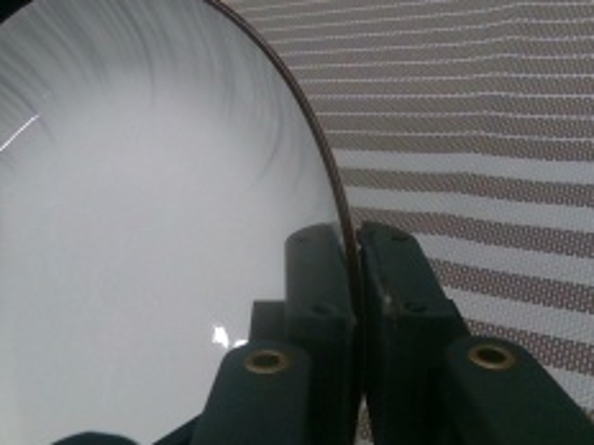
I'm trying to figure out if the surface at (x=334, y=295) or the surface at (x=98, y=333) is closer to the camera. Which?
the surface at (x=334, y=295)

Distance to the surface at (x=19, y=162) exceeds distance to the surface at (x=300, y=221) by how much?
52 mm

Find the distance between the surface at (x=131, y=428) and the camera.
165 mm

